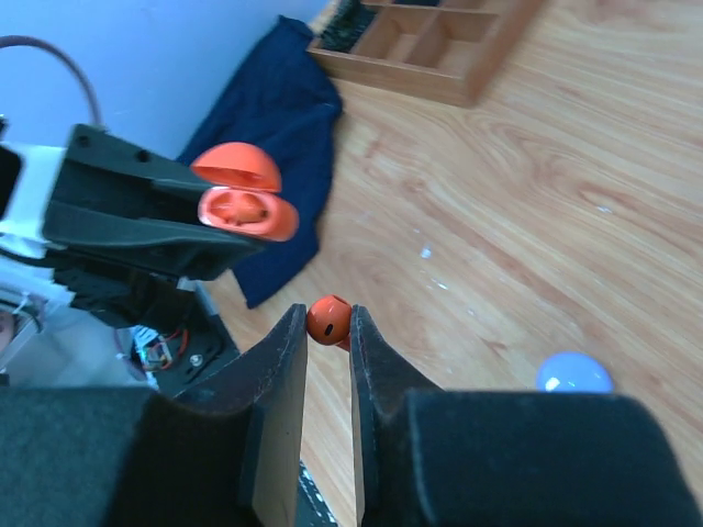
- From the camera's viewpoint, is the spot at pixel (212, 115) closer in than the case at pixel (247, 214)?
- No.
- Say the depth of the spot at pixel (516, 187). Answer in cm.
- 41.1 centimeters.
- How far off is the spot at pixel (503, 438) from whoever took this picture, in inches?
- 1.3 inches.
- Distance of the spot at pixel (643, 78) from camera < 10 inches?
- No.
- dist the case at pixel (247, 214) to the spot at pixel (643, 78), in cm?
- 40.5 centimeters.
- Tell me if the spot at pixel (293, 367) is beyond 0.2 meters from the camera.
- No.
